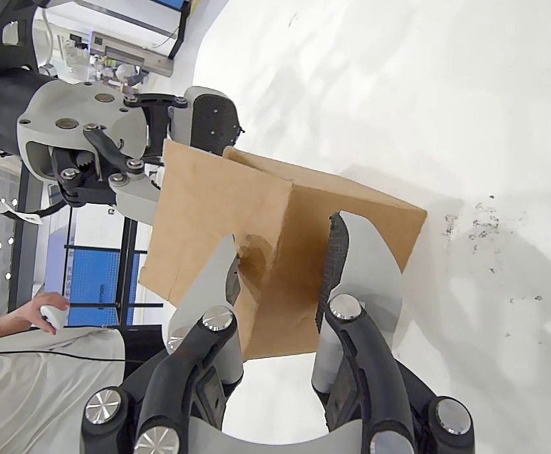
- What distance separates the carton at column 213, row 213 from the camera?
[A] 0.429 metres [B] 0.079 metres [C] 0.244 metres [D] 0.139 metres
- D
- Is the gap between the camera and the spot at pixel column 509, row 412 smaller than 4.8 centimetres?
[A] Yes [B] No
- B
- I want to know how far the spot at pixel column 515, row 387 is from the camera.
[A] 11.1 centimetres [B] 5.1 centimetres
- A
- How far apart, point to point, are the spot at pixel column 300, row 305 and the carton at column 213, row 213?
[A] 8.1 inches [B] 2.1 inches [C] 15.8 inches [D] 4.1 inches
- B
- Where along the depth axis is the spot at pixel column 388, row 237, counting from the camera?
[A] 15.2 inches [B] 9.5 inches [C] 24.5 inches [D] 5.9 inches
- D
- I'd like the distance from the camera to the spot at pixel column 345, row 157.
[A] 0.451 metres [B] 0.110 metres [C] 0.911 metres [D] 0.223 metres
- D
